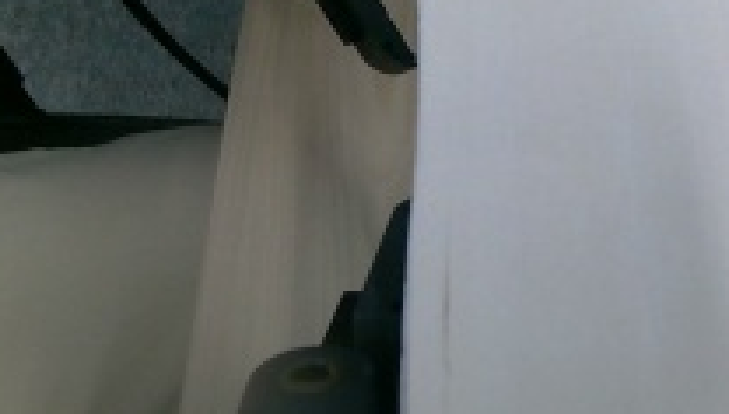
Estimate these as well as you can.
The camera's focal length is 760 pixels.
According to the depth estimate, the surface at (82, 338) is 0.397 m from the camera.
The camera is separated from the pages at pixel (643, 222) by 0.067 m.
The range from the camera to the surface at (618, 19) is 0.073 m.
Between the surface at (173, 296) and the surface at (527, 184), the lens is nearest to the surface at (527, 184).
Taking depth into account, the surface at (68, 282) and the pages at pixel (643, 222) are 0.375 m apart.
